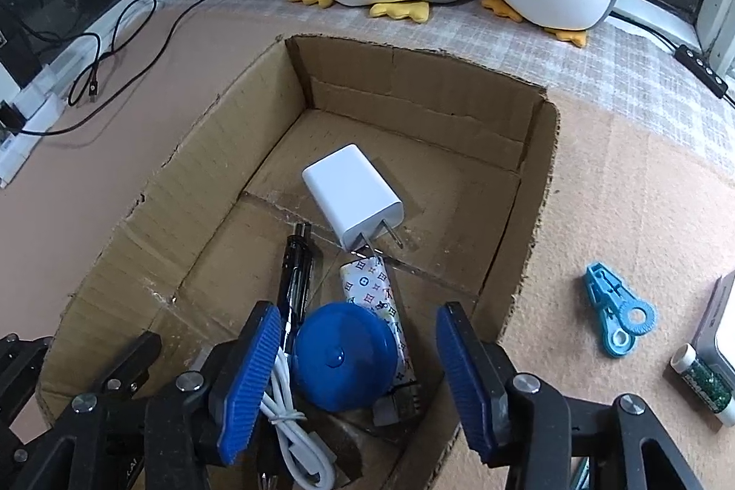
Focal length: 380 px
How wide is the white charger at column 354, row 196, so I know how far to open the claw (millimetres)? Around 35 millimetres.
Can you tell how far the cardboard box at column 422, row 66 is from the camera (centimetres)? Around 19.0 centimetres.
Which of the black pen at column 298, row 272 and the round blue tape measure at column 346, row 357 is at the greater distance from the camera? The black pen.
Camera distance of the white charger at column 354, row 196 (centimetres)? Around 18.4 centimetres.
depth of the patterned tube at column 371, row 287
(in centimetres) Around 17.8 centimetres.
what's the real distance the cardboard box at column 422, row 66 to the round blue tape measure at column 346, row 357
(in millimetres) Around 151 millimetres.
